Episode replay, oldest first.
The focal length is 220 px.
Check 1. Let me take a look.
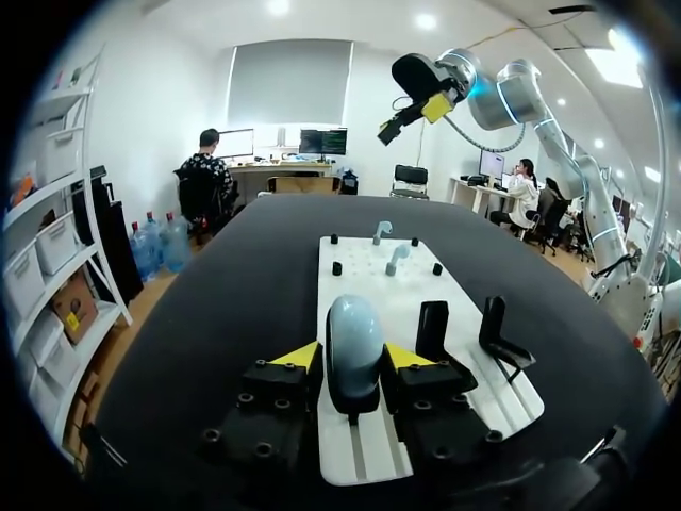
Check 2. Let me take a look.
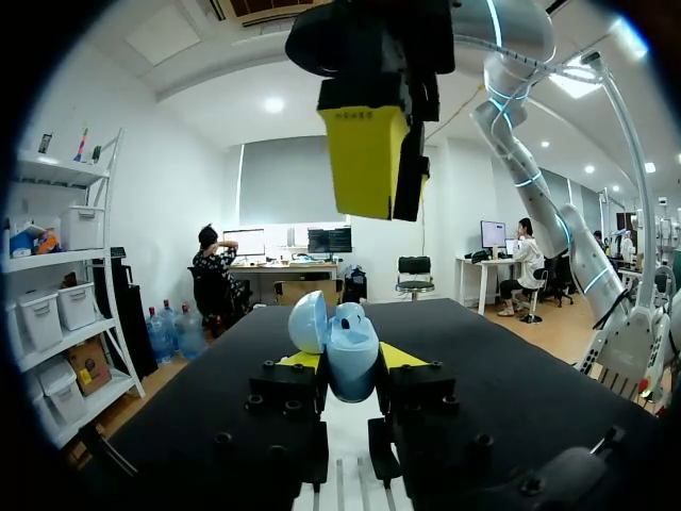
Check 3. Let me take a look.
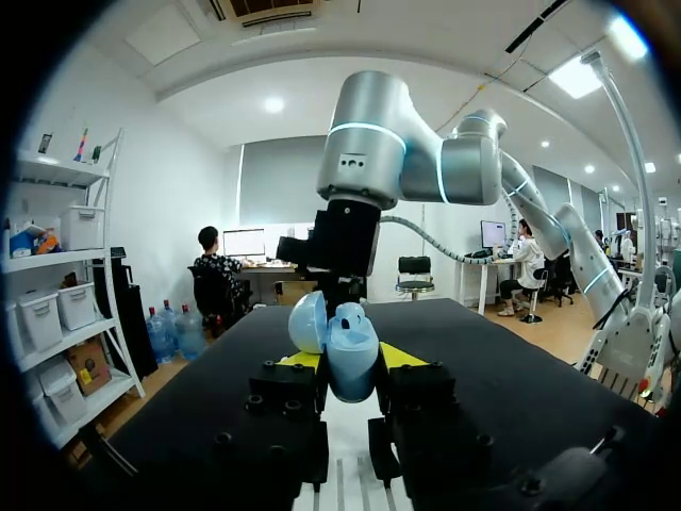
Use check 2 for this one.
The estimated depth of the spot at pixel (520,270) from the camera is two hundred eleven centimetres.
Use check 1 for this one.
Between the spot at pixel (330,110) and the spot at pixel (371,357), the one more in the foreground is the spot at pixel (371,357).
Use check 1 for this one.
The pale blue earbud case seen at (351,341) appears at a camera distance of nine centimetres.
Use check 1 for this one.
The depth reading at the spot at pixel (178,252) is one hundred thirty-eight centimetres.
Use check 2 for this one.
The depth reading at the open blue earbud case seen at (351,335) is ten centimetres.
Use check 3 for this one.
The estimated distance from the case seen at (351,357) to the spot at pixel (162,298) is two hundred thirty-nine centimetres.
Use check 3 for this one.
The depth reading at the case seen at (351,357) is ten centimetres.
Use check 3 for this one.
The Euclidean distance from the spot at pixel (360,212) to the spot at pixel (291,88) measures two hundred twenty-five centimetres.
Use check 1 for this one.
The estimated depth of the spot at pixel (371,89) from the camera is two hundred seventeen centimetres.
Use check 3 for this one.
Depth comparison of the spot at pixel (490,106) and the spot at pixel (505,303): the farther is the spot at pixel (505,303).
